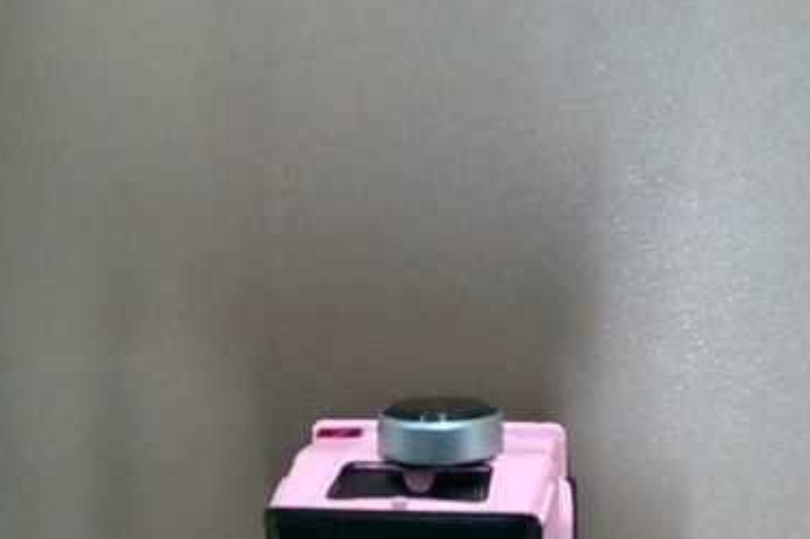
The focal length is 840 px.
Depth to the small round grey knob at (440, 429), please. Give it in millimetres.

Approx. 129 mm.

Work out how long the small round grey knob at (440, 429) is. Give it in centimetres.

Approx. 1.9 cm.

